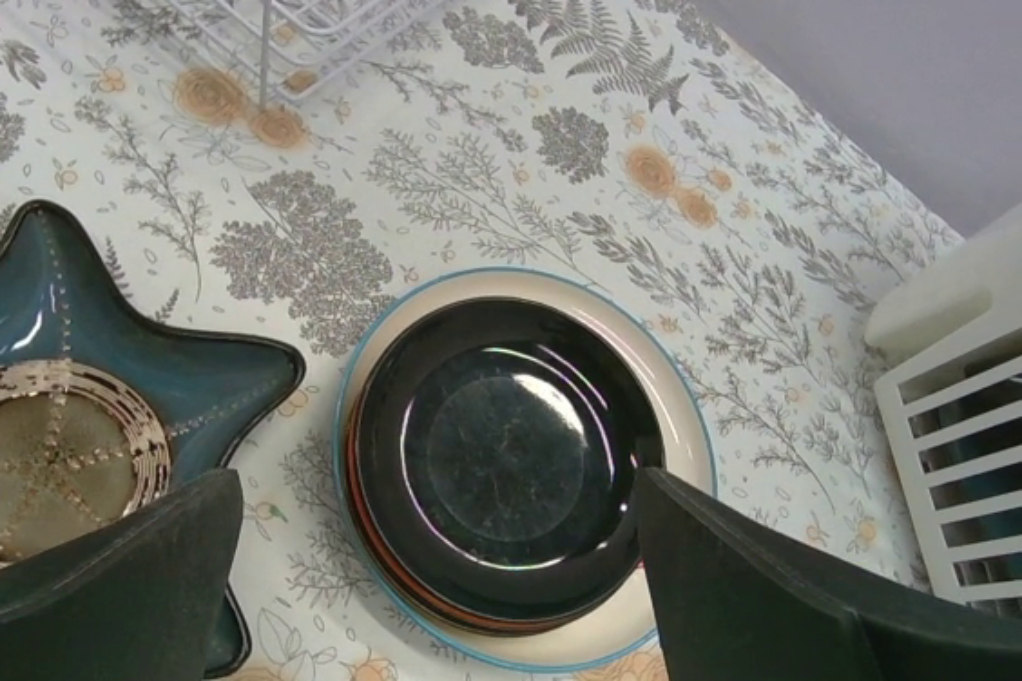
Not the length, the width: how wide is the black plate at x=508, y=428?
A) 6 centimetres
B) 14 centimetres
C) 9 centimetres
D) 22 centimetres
B
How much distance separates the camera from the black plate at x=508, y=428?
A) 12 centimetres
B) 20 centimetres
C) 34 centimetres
C
